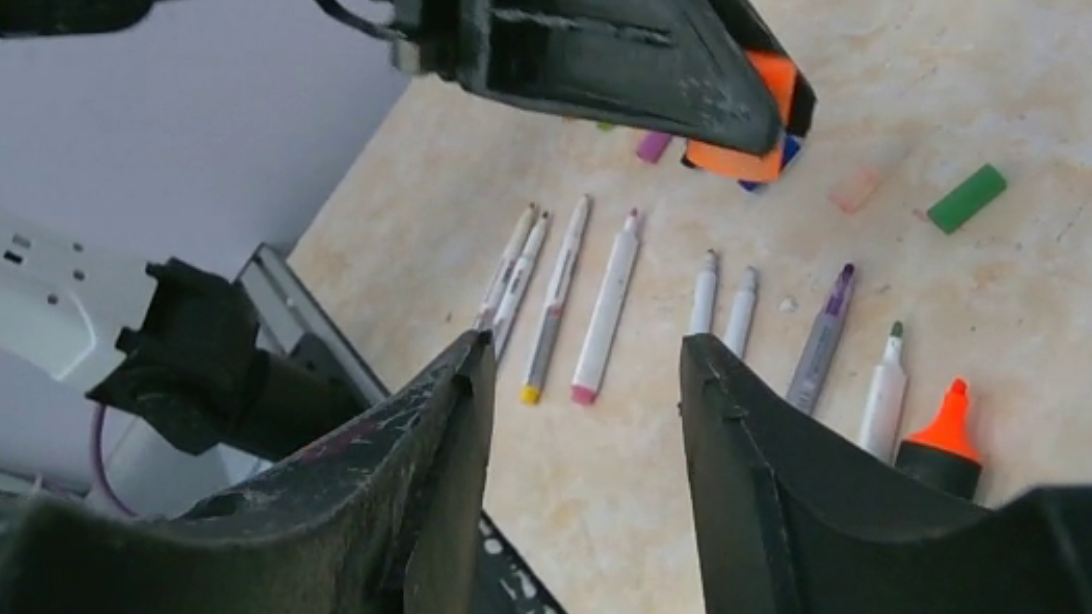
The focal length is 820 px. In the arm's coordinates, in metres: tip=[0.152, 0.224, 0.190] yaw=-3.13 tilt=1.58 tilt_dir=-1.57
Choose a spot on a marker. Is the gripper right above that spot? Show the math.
Marker: pixel (608, 304)
Where the gripper would land: (949, 597)
Gap right in the image ≈ -0.128 m
Gap up in the image ≈ 0.167 m
Image right, in the arm's axes = (cos(yaw), sin(yaw)) = (cos(-3.13), sin(-3.13)) = (-1.000, -0.012)
Image up, in the arm's axes = (-sin(yaw), cos(yaw)) = (0.012, -1.000)
Move = gap right × image right + gap up × image up = -0.128 × (-1.000, -0.012) + 0.167 × (0.012, -1.000) = (0.130, -0.165) m
Target = tip + move = (0.152, 0.224) + (0.130, -0.165) = (0.282, 0.059) m
Distance to move = √(0.130² + (-0.165)²) = 0.210 m
Lined up (within 0.02 m)? 0.210 ≥ 0.02, so no
